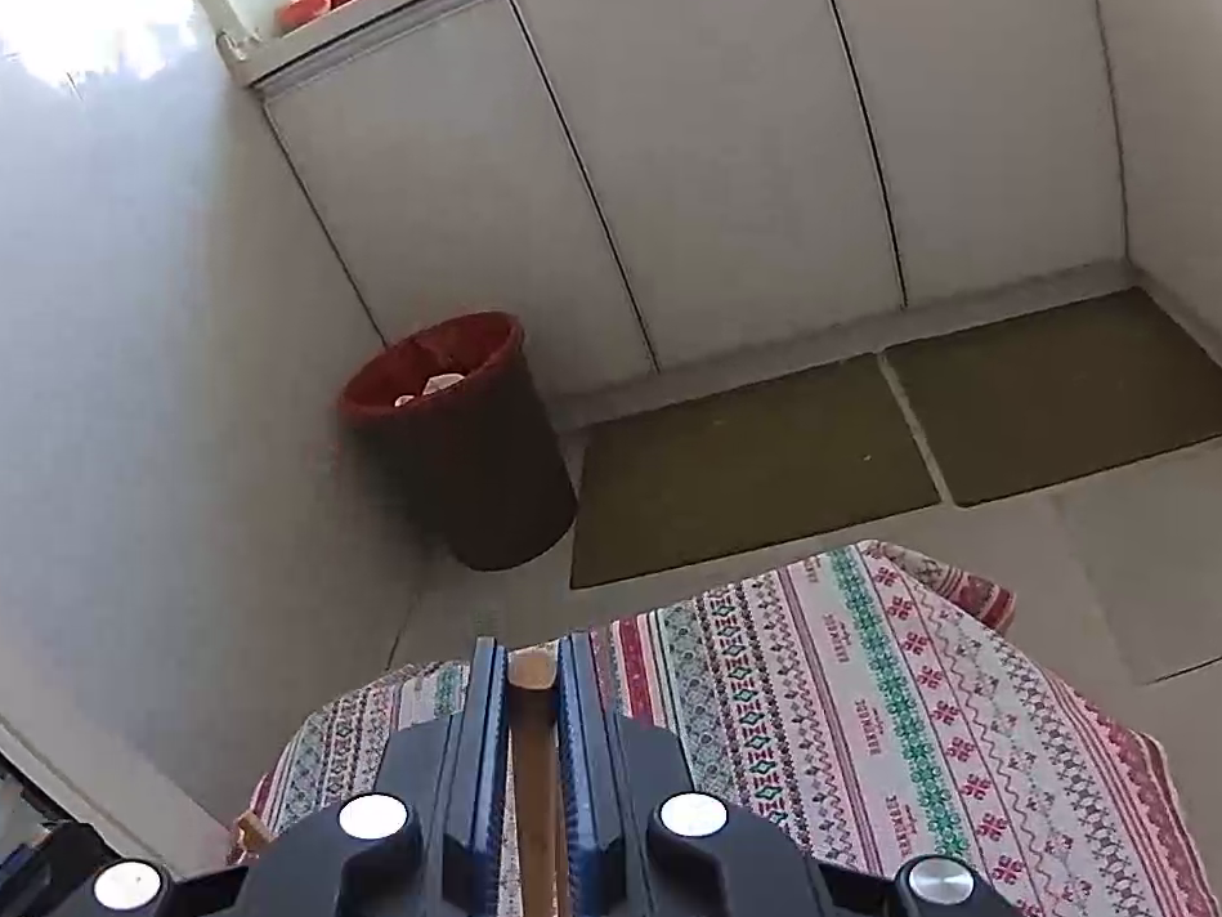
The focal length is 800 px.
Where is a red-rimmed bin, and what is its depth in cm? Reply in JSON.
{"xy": [471, 451], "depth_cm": 103.1}
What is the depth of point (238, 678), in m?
0.781
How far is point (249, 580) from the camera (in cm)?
84.1
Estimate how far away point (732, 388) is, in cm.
125.1
